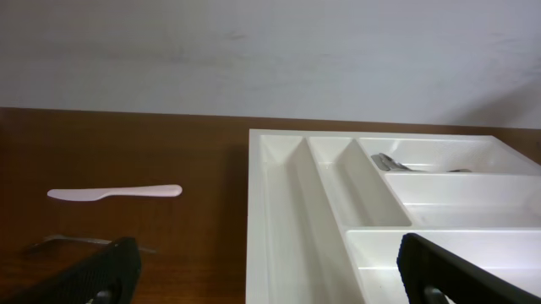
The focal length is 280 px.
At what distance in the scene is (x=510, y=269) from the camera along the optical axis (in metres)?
0.303

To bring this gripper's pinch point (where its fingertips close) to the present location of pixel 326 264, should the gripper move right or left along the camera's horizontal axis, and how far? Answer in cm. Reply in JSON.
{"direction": "right", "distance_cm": 6.1}

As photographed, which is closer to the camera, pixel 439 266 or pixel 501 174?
pixel 439 266

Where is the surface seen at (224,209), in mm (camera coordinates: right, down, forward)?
(-61, 74, 354)

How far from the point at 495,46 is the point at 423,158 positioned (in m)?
0.330

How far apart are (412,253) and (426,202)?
0.355 meters

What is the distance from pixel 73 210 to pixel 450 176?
0.496 metres

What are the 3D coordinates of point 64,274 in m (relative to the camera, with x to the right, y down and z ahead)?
(-0.050, 0.029, 0.066)

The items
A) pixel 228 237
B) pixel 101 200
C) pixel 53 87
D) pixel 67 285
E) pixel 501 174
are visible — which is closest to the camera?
pixel 67 285

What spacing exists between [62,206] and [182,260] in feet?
0.600

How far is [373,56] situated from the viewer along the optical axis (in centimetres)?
57.2

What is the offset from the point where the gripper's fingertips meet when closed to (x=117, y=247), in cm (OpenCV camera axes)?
(-4.6, -0.5, -1.3)

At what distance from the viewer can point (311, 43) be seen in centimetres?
55.5

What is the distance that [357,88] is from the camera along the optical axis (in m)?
0.604

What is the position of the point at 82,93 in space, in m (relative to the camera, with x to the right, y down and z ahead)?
(-0.402, -0.127, 0.577)

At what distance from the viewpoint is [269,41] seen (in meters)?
0.550

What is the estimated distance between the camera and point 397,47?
1.858 feet

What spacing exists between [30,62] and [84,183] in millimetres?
354

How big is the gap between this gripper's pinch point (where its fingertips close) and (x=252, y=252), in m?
0.153

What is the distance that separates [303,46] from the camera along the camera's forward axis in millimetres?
558

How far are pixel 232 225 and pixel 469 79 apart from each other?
2.010 feet

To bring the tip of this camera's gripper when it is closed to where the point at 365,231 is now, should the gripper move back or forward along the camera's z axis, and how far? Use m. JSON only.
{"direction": "forward", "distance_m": 0.179}

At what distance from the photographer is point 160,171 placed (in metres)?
0.419

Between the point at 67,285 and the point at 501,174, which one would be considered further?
the point at 501,174

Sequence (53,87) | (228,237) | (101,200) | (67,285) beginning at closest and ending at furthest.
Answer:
(67,285)
(228,237)
(101,200)
(53,87)

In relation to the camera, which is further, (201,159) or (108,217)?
(201,159)

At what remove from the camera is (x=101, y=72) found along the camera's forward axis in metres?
0.560
